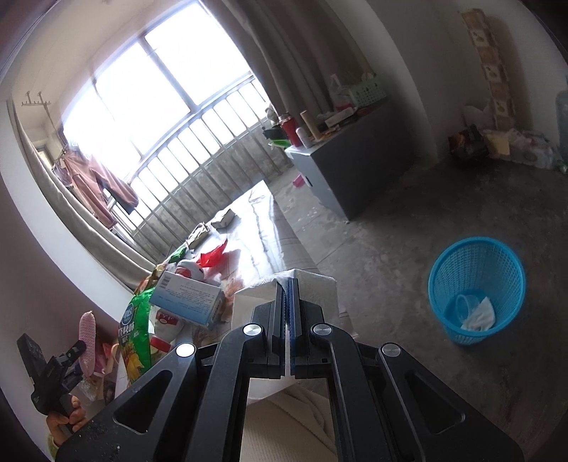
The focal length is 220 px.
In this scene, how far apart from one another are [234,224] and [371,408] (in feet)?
1.847

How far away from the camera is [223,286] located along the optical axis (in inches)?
15.28

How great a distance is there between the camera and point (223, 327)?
0.998 ft

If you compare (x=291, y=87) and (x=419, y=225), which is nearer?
(x=419, y=225)

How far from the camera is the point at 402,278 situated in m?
0.693

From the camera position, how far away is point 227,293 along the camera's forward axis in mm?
363

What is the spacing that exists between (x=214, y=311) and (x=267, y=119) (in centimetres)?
208.5

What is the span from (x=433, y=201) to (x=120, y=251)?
1.977 m

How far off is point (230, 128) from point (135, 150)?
1.096m

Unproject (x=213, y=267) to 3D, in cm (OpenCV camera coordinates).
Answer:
(-17.3, 7.5, 46.8)

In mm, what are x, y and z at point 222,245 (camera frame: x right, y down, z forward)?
(-150, 27, 470)

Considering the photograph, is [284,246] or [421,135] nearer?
[284,246]

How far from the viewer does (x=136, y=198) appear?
71.80 inches

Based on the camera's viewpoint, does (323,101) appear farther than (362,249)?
Yes

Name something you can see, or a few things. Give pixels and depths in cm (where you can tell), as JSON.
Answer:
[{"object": "folded white paper tissue", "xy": [316, 284]}, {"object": "red wrapper", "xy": [213, 256], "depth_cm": 44.8}, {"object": "blue plastic waste basket", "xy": [478, 284]}, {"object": "grey cabinet", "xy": [351, 171], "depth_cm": 97.0}]

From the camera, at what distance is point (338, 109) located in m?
1.014

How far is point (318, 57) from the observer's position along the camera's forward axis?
93.2 cm

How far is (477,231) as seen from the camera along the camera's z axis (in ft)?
1.949
